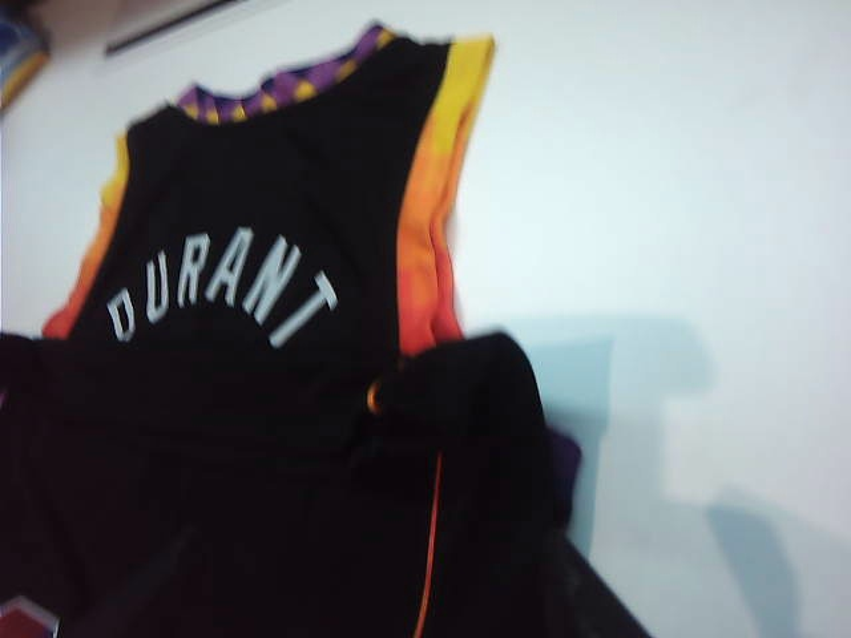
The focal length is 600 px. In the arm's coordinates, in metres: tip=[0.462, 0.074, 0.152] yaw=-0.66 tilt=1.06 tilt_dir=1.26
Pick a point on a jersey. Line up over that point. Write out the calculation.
Jersey: at (253, 180)
Going straight down, the gripper lands at: (598, 571)
Error right in the image ≈ -0.183 m
Error up in the image ≈ 0.205 m
Image right, in the arm's axes = (cos(yaw), sin(yaw)) = (cos(-0.66), sin(-0.66)) = (0.790, -0.613)
Image up, in the arm's axes = (-sin(yaw), cos(yaw)) = (0.613, 0.790)
Move = error right * image right + error up * image up = -0.183 * (0.790, -0.613) + 0.205 * (0.613, 0.790) = (-0.019, 0.274) m
Goal = tip + move = (0.462, 0.074) + (-0.019, 0.274) = (0.443, 0.348) m
Distance to move = sqrt((-0.019)^2 + 0.274^2) = 0.275 m
Lined up before moving (within 0.02 m)? 0.275 >= 0.02, so no
